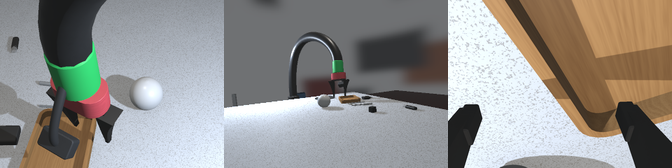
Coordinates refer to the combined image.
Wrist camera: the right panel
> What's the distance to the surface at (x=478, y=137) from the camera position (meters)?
0.159 meters
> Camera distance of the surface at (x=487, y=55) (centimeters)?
10.4 centimeters
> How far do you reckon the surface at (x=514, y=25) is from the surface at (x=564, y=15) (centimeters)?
2.6 centimeters
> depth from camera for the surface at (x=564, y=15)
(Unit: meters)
0.089 meters
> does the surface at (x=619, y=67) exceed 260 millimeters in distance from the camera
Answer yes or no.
No
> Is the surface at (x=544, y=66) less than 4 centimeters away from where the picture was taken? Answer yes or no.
No
